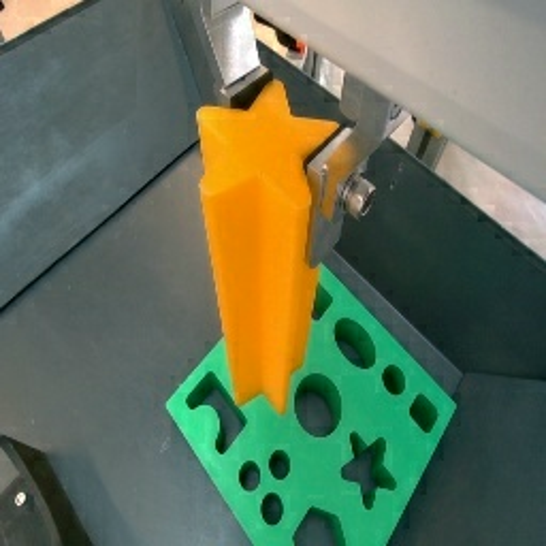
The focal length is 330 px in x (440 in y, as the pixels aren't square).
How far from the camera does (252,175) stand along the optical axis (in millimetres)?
119

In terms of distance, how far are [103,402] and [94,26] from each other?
0.413 metres

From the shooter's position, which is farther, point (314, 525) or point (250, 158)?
point (314, 525)

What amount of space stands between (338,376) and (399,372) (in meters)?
0.074

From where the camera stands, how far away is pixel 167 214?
52.4 centimetres

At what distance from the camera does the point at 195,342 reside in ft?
1.454

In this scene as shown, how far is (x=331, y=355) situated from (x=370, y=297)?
12.4cm

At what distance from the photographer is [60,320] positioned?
0.449 m

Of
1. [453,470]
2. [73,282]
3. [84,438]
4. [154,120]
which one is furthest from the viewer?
[154,120]

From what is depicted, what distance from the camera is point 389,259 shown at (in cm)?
45.1

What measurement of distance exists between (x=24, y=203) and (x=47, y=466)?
0.266 meters

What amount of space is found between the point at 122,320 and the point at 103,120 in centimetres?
23.7

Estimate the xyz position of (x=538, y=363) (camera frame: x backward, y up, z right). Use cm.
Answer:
(-36.6, -7.6, 30.1)

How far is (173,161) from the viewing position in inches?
22.37

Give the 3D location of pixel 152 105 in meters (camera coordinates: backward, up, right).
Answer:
(-0.543, 0.206, -0.188)

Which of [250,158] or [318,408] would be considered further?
[318,408]

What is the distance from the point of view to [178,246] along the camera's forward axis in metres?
0.501

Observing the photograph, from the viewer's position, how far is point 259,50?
0.466m

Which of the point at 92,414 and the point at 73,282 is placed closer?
the point at 92,414

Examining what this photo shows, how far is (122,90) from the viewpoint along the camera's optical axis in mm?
520

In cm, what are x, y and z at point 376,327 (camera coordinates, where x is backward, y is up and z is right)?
(-40.3, -5.0, 13.3)

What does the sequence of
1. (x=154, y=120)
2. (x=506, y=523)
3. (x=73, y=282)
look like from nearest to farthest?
(x=506, y=523) → (x=73, y=282) → (x=154, y=120)

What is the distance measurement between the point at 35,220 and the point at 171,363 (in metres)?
0.250
